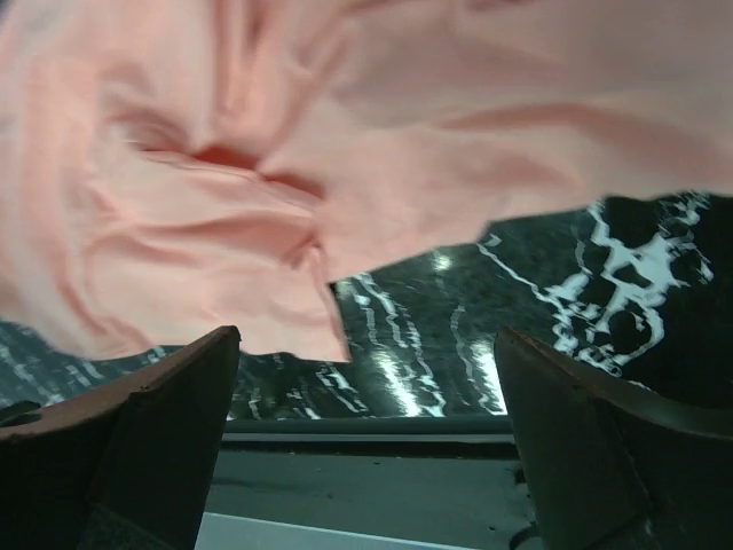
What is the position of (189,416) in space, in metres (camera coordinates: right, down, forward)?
(-0.045, 0.034, 0.109)

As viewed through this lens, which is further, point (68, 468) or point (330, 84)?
point (330, 84)

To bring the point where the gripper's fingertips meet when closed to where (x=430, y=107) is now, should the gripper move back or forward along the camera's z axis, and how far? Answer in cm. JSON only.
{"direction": "forward", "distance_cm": 3.7}

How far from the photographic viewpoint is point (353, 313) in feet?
0.892

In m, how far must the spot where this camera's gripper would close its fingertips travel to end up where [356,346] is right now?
0.141

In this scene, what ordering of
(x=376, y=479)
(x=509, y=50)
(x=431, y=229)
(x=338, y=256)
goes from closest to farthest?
(x=509, y=50)
(x=431, y=229)
(x=338, y=256)
(x=376, y=479)

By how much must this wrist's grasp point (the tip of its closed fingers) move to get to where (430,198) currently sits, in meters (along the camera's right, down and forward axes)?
(0.029, -0.057, 0.061)

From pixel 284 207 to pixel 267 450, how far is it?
0.887ft

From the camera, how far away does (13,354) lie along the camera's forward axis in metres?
0.487

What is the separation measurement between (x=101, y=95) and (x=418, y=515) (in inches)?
14.93

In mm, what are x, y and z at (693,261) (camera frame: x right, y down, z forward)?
(135, -8, 186)

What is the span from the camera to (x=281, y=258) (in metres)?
0.259

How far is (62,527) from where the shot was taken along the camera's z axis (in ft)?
0.218

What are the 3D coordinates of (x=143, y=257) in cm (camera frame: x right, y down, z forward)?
(-15.4, -1.5, 30.2)

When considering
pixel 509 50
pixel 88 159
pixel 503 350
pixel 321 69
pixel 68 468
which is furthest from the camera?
pixel 88 159

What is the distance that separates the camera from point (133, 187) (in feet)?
0.891

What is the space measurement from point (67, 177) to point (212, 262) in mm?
111

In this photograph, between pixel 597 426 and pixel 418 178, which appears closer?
pixel 597 426

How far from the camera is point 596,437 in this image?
0.276 feet

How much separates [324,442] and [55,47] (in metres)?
0.318

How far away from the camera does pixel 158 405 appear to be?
0.309 feet

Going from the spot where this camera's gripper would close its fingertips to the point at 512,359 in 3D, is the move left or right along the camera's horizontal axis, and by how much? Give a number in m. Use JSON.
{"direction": "right", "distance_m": 0.044}

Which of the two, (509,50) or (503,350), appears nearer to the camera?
(503,350)

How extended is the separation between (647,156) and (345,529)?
0.424m

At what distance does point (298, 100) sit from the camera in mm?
204

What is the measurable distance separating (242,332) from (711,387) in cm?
27.6

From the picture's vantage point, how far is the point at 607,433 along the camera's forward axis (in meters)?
0.080
